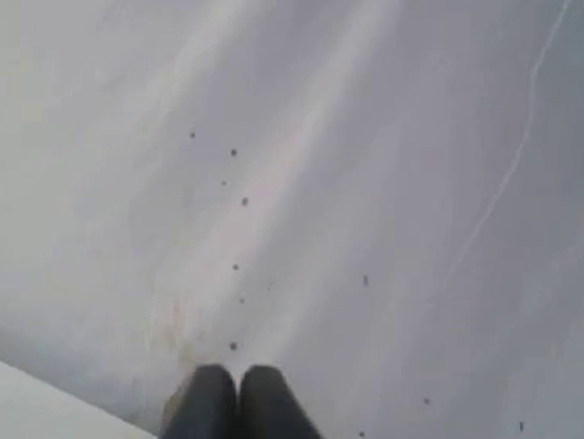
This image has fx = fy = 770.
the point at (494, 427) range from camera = 84.6 cm
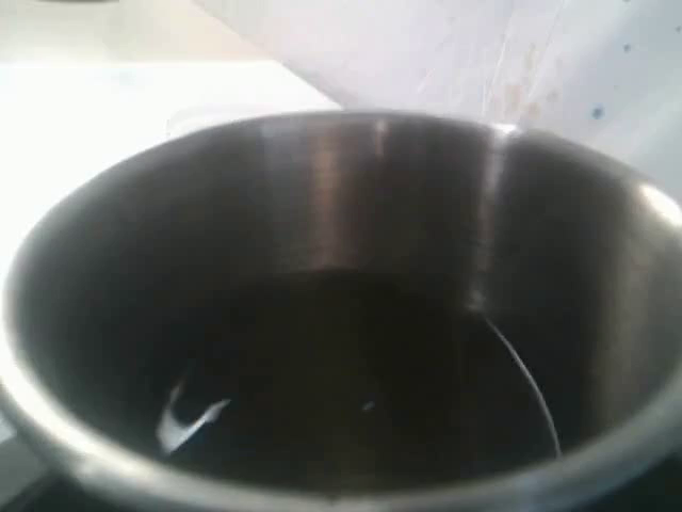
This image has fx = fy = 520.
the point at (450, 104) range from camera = 71.2 cm
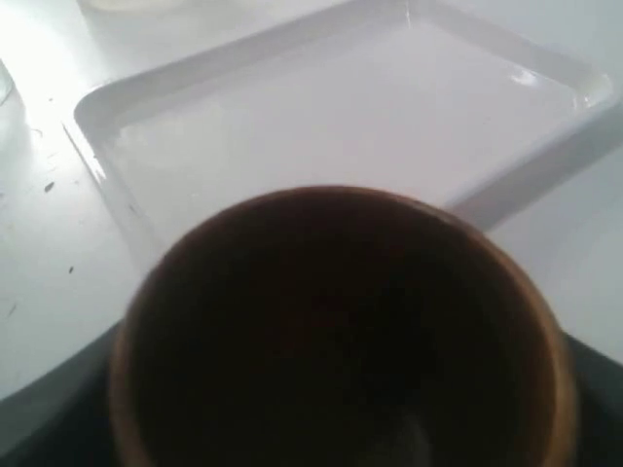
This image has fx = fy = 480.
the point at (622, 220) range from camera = 19.8 cm
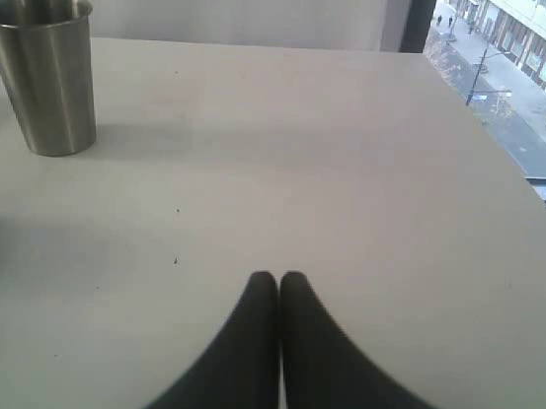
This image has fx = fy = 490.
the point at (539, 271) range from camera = 36.2 cm
